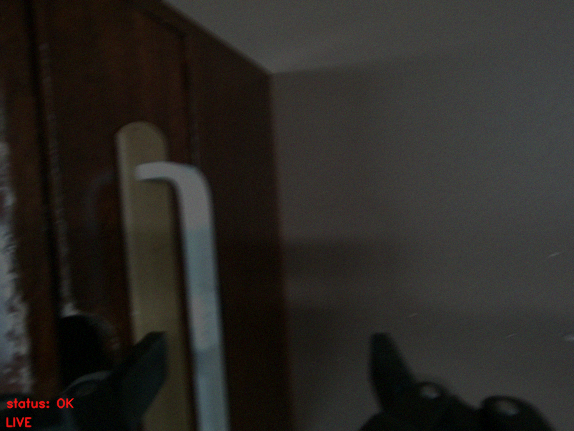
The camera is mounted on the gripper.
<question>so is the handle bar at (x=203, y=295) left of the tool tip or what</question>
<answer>yes</answer>
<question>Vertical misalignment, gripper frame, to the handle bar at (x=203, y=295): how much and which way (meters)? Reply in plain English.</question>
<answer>Go 0.028 metres up.</answer>
